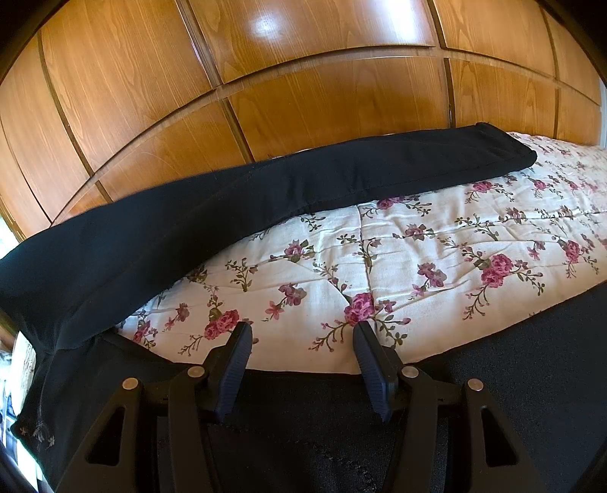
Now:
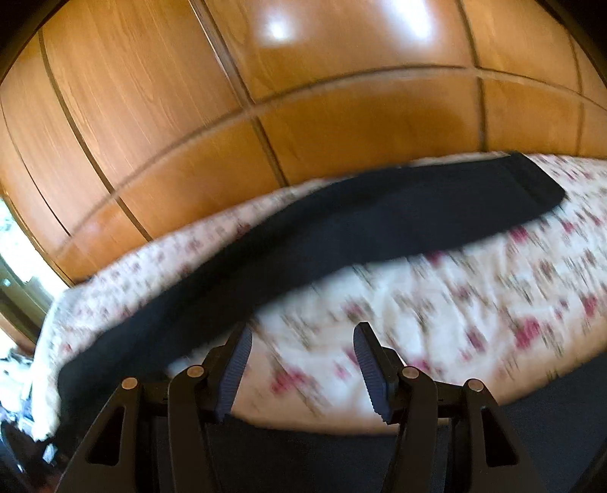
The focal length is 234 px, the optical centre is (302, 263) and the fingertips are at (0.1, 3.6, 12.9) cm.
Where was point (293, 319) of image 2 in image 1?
[234, 263]
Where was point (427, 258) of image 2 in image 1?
[377, 205]
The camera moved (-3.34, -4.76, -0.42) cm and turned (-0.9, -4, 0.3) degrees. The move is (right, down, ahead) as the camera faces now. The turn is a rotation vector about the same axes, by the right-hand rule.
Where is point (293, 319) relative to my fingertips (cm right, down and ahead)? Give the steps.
Same point in image 1: (234, 263)
Lens distortion: small
With the camera's turn undone = (234, 263) rotated by (0.9, 4, -0.3) degrees = (251, 260)
Disparity in y = 260 - 319 = -59 px
Pixels from centre = 260 - 263 = -3 px
Depth = (focal length · move down - pixels from centre · move ahead) / disparity = (234 · (-4.76) - (-3) · (-0.42)) / (-59) = (-1113.84 - 1.26) / (-59) = -1115.1 / (-59) = 18.9 cm
Right of the camera = (x - centre x) · depth / focal length = (293 - 302) · 18.9 / 234 = -0.7 cm
Down from the camera = (y - centre y) · depth / focal length = (319 - 263) · 18.9 / 234 = 4.5 cm
From the fingertips = (right, down, depth) - fingertips = (-0.7, 4.5, 18.9) - (0.1, 3.6, 12.9) = (-0.8, 0.9, 6.0) cm
Between the fingers? no
